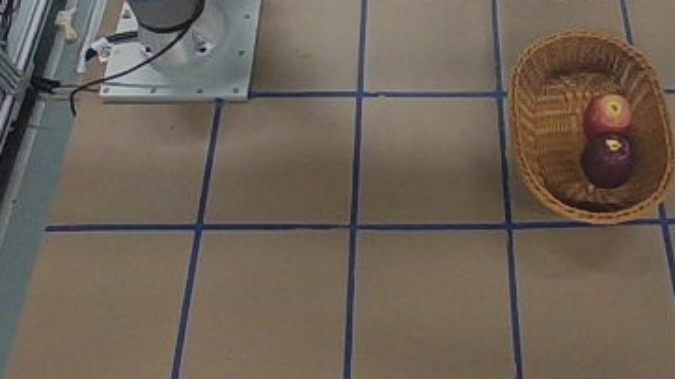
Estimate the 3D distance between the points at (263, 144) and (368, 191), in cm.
19.6
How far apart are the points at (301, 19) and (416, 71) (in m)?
0.242
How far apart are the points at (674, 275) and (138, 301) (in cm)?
78.9
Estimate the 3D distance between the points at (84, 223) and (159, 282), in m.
0.162
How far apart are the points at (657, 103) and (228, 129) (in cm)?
70.1
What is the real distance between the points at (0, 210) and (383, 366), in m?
1.514
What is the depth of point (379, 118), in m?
1.154
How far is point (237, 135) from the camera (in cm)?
114.6
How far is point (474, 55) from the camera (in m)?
1.222
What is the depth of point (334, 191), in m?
1.091
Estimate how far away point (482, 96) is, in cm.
118.1
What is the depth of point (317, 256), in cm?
104.0
